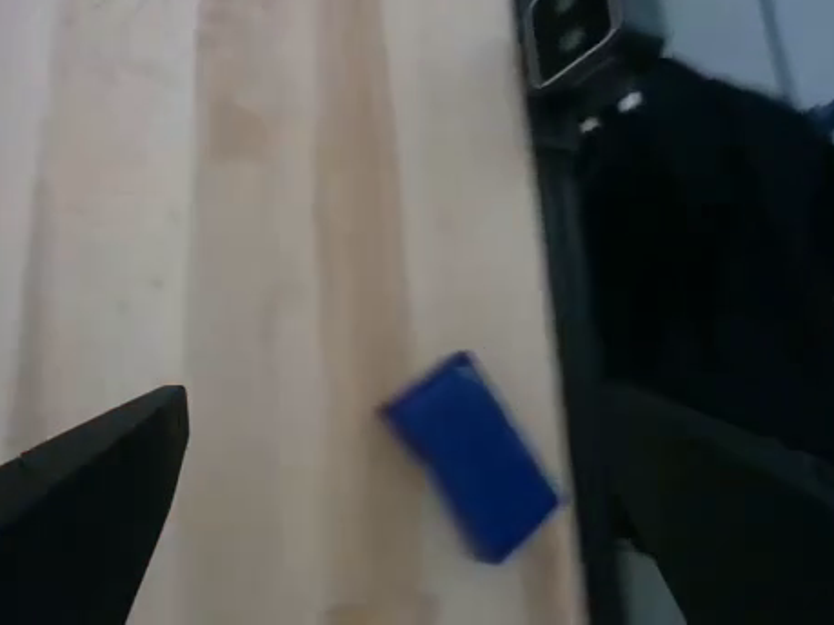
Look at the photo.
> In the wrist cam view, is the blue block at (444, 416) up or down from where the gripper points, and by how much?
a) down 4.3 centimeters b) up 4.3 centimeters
a)
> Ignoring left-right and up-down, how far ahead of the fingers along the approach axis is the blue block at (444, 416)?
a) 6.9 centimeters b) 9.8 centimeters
a)
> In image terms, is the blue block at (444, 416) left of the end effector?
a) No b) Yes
a)
